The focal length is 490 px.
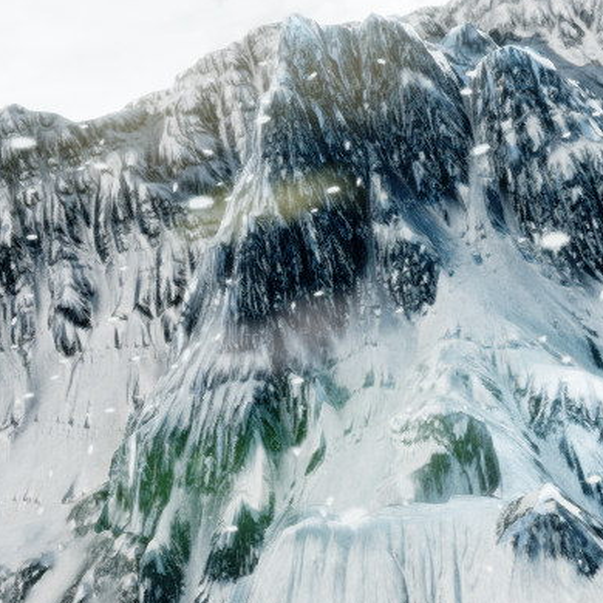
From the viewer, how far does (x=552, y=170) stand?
5939 mm

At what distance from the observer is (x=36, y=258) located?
8.08m

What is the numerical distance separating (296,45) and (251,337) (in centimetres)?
495

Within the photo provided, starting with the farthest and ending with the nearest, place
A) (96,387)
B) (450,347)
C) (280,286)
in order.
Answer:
(96,387) > (280,286) > (450,347)

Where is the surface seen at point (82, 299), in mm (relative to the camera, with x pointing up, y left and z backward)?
(59, 3557, -7755)

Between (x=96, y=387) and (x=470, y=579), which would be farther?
(x=96, y=387)

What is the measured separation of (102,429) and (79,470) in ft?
1.97

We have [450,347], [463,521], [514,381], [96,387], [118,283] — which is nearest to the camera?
[463,521]

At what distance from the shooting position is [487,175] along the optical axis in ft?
21.0

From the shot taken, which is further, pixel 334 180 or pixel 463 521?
pixel 334 180

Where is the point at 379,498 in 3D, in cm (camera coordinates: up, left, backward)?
(-142, -55, -381)

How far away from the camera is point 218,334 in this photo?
572 centimetres

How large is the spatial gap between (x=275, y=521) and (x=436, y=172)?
503 cm

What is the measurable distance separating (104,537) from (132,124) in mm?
8081

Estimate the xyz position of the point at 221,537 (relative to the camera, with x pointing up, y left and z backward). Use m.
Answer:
(-1.93, 0.68, -4.21)

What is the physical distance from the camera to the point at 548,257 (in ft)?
18.1

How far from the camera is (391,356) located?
197 inches

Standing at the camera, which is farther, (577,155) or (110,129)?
(110,129)

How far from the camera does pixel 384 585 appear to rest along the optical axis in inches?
105

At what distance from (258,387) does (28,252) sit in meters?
5.47

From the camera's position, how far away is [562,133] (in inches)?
243

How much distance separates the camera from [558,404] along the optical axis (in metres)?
3.79

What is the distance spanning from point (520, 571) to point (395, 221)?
4187 mm
